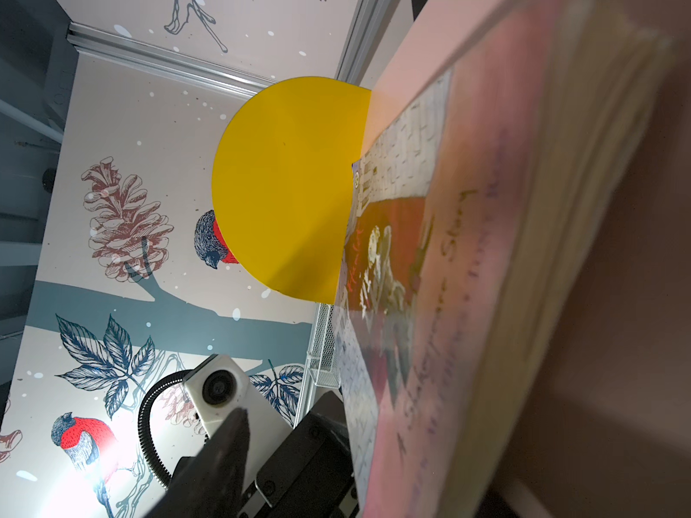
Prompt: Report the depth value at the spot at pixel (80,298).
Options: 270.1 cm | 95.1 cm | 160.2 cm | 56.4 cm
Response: 56.4 cm

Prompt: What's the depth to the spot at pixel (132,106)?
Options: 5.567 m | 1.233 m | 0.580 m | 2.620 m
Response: 0.580 m

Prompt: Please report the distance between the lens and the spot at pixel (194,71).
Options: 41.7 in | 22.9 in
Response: 22.9 in

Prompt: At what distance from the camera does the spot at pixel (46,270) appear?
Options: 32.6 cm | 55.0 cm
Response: 55.0 cm

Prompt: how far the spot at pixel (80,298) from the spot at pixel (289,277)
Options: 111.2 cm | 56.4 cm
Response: 56.4 cm

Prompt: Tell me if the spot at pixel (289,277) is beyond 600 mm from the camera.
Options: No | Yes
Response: No

